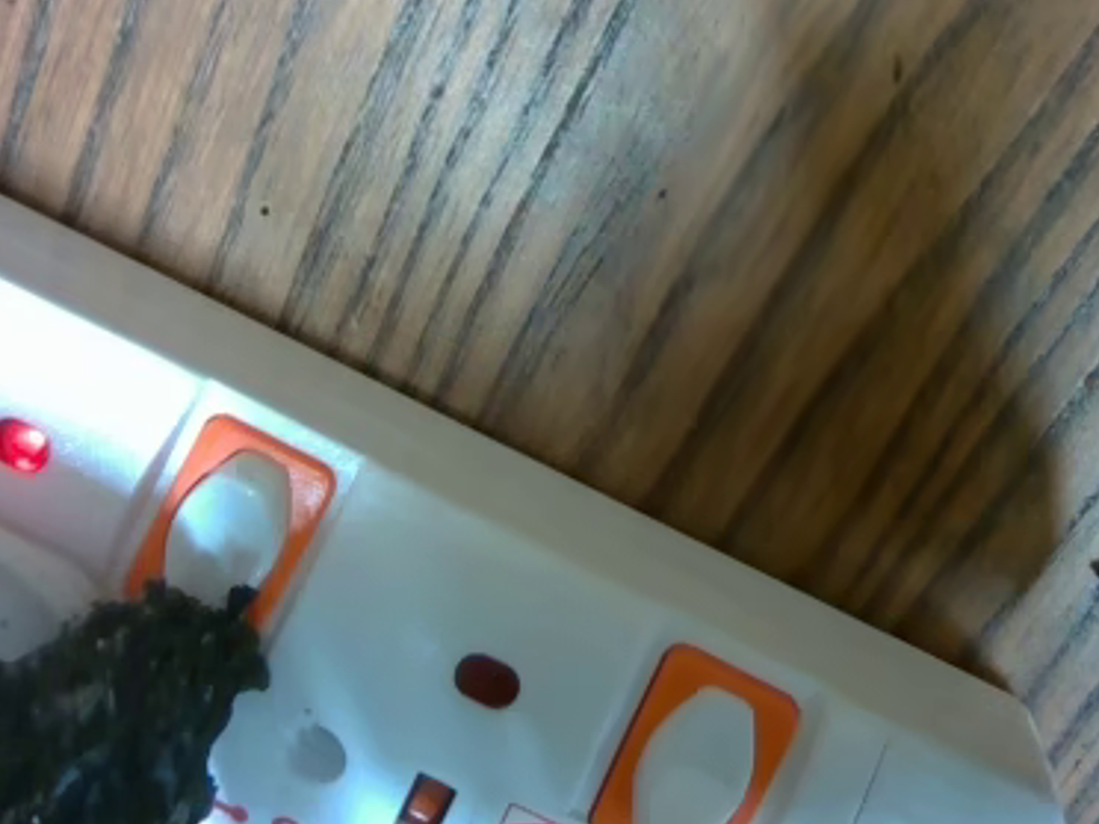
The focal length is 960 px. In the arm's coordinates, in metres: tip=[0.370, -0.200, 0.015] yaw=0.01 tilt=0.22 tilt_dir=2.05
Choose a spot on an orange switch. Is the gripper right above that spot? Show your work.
Orange switch: at (707, 742)
Spot straight below the gripper: (695, 598)
Gap right in the picture ≈ 0.002 m
Gap up in the picture ≈ -0.012 m
Picture right, in the arm's axes = (cos(yaw), sin(yaw)) = (cos(0.01), sin(0.01)) = (1.000, 0.010)
Picture up, in the arm's axes = (-sin(yaw), cos(yaw)) = (-0.010, 1.000)
Move = gap right × picture right + gap up × picture up = 0.002 × (1.000, 0.010) + (-0.012) × (-0.010, 1.000) = (0.002, -0.012) m
Target = tip + move = (0.370, -0.200) + (0.002, -0.012) = (0.372, -0.212) m
Length of the move = √(0.002² + (-0.012)²) = 0.012 m
Lined up (within 0.02 m)? 0.012 < 0.02, so yes
